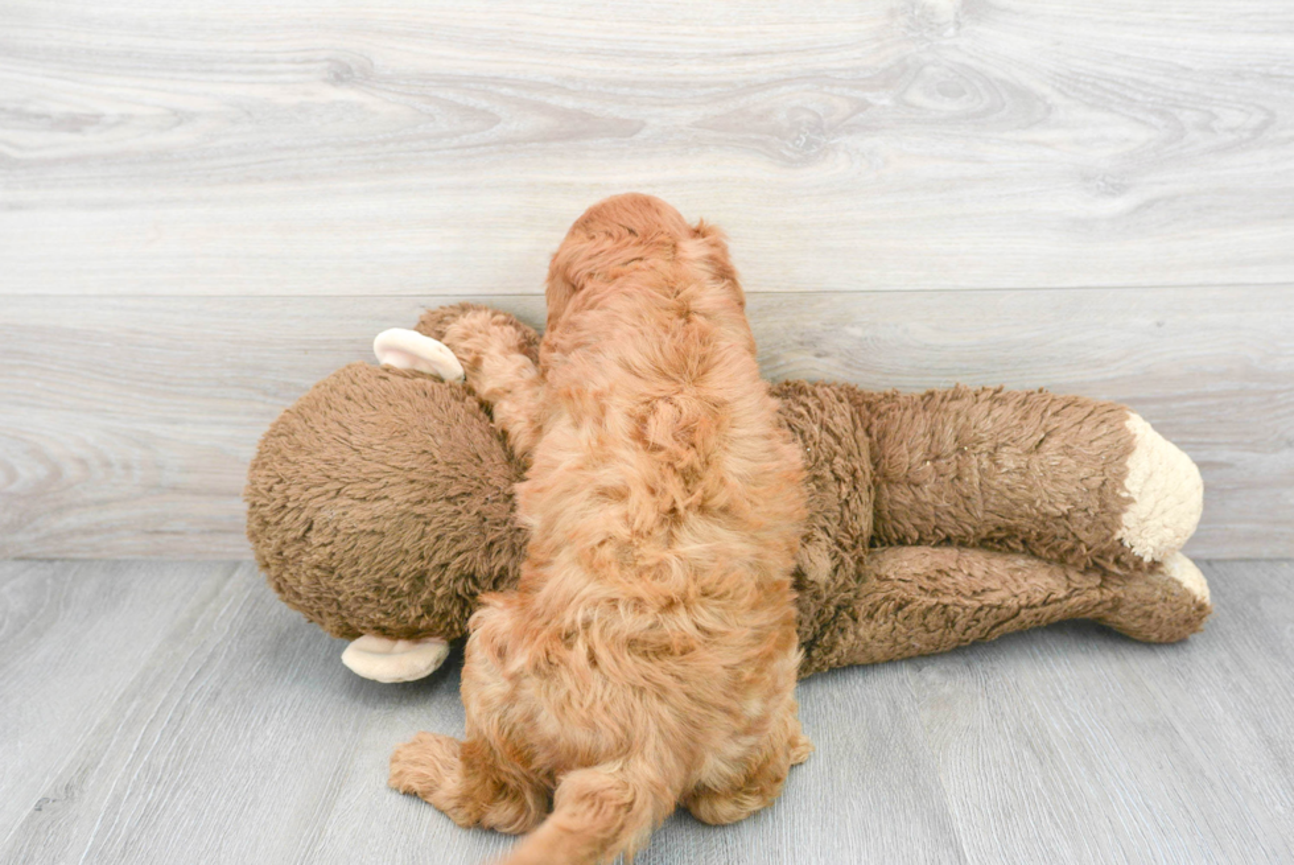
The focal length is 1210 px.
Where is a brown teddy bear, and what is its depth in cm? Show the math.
Location: (866, 548)
Edges: (246, 495), (1196, 522)
Size in pixels = √((1196 − 246)² + (522 − 495)²) = 950 px
Physical size ≈ 48.0 cm
Distance = focal length × physical size ÷ size in pixels = 1210 × 48.0 ÷ 950 = 61.1 cm
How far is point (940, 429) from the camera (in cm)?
62.5
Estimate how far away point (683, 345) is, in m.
0.516
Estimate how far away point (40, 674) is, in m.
0.640
